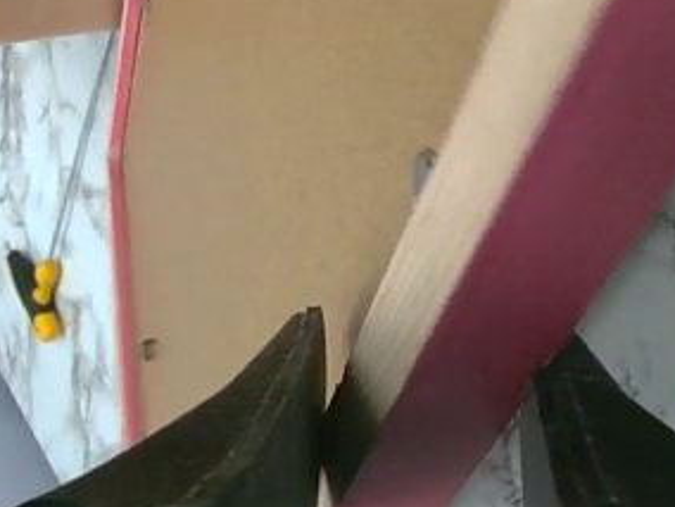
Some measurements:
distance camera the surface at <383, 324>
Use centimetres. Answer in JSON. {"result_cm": 12.5}
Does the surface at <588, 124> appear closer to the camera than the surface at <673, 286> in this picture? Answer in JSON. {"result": true}
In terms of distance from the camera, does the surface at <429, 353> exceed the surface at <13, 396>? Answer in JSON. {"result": false}
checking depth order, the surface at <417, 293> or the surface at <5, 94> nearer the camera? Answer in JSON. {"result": "surface at <417, 293>"}
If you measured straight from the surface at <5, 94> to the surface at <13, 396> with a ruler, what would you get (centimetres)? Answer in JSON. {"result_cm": 30.2}
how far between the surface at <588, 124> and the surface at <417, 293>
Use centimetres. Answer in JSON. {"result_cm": 3.3}
